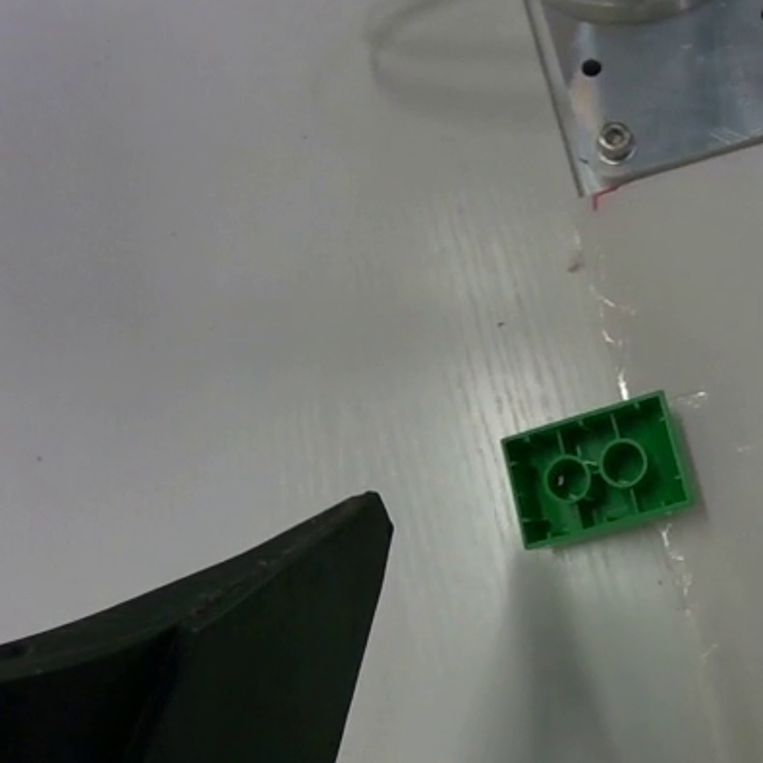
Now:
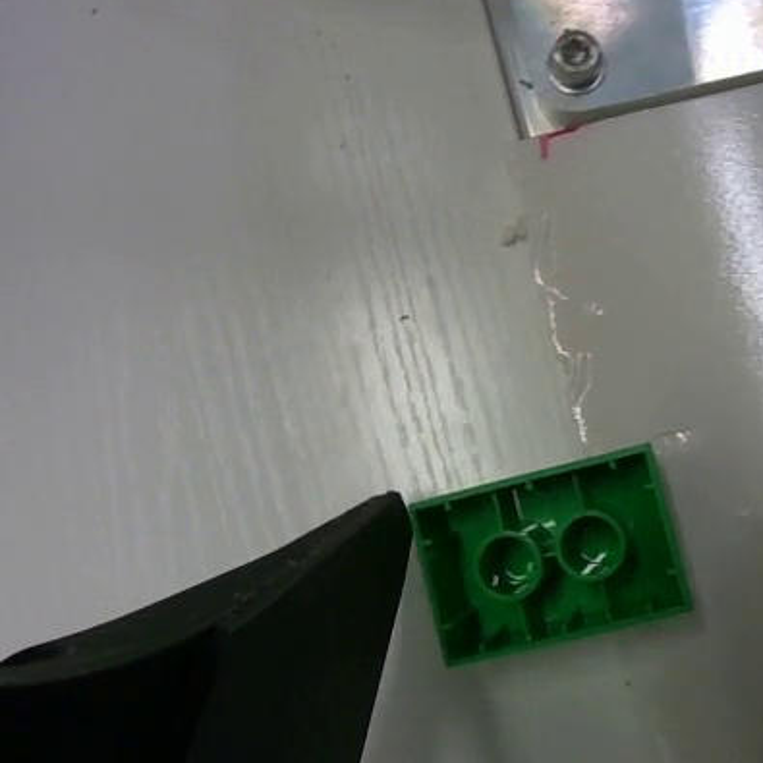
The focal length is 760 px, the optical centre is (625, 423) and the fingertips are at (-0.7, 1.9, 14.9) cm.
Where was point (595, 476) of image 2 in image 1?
[629, 418]
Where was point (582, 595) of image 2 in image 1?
[618, 498]
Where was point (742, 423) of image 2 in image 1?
[742, 386]
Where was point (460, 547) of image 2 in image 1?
[536, 471]
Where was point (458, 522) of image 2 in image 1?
[535, 454]
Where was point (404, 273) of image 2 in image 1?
[501, 293]
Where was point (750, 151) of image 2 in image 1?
[747, 195]
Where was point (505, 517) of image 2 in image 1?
[566, 447]
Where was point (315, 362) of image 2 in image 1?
[439, 358]
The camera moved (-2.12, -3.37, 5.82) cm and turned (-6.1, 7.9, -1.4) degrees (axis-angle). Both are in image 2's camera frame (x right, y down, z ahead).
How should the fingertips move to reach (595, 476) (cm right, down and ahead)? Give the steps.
Match in image 1: (629, 418)
Lens distortion: small
With the camera's turn undone = (629, 418) rotated by (6.1, -7.9, 1.4) degrees = (524, 335)
Disparity in y = 335 - 476 = -141 px
Pixels from centre = 335 - 423 = -88 px
Depth = (focal length · move down - pixels from centre · move ahead) / disparity = (760 · (-3.37) - (-88) · 5.82) / (-141) = (-2561.2 - (-512.16)) / (-141) = -2049.04 / (-141) = 14.5 cm
Right of the camera = (x - centre x) · depth / focal length = (595 - 625) · 14.5 / 760 = -0.6 cm
Down from the camera = (y - centre y) · depth / focal length = (476 - 423) · 14.5 / 760 = 1.0 cm
Offset = (right, down, depth) - fingertips = (-0.6, 1.0, 14.5) - (-0.7, 1.9, 14.9) = (0.1, -0.9, -0.4) cm
If I closed now, would that point be between the fingertips? yes
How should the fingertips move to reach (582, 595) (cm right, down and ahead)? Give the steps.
Match in image 1: (618, 498)
Lens distortion: small
With the camera's turn undone = (618, 498) rotated by (6.1, -7.9, 1.4) degrees = (512, 416)
Disparity in y = 416 - 595 = -179 px
Pixels from centre = 416 - 423 = -7 px
Depth = (focal length · move down - pixels from centre · move ahead) / disparity = (760 · (-3.37) - (-7) · 5.82) / (-179) = (-2561.2 - (-40.74)) / (-179) = -2520.46 / (-179) = 14.1 cm
Right of the camera = (x - centre x) · depth / focal length = (582 - 625) · 14.1 / 760 = -0.8 cm
Down from the camera = (y - centre y) · depth / focal length = (595 - 423) · 14.1 / 760 = 3.2 cm
Offset = (right, down, depth) - fingertips = (-0.8, 3.2, 14.1) - (-0.7, 1.9, 14.9) = (-0.1, 1.3, -0.8) cm
If I closed now, would that point be between the fingertips? yes
